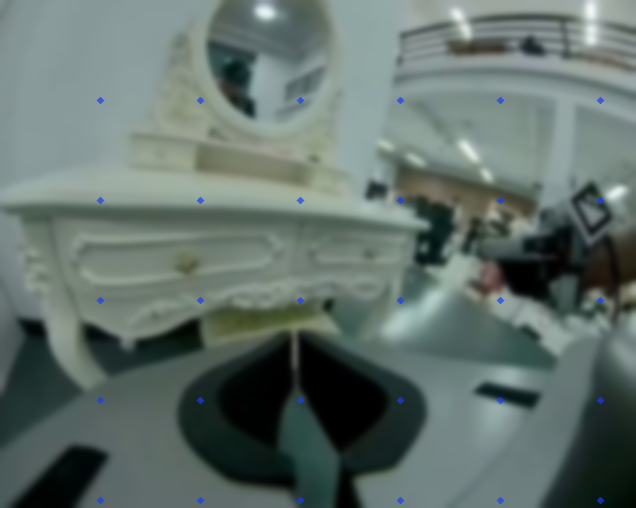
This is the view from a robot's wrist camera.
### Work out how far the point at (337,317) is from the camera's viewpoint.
The camera is 122.0 centimeters from the point at (337,317).

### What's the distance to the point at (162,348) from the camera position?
Around 68.6 centimeters.

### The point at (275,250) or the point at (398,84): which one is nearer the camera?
The point at (275,250) is the nearer one.

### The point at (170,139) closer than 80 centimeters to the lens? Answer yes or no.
yes

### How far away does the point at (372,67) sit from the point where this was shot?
The depth is 68.8 centimeters.

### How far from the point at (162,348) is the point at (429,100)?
I get 400.0 centimeters.

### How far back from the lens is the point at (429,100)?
I'd say 235.5 centimeters.

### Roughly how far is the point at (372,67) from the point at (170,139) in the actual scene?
I get 91.4 centimeters.

